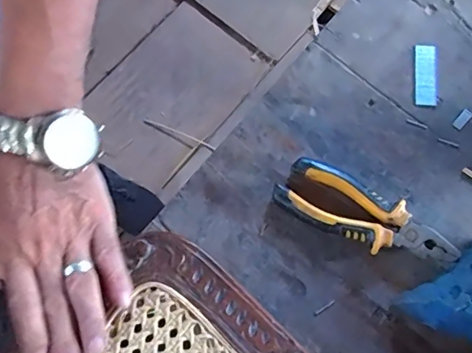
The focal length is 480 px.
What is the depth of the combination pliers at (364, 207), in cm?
41.5
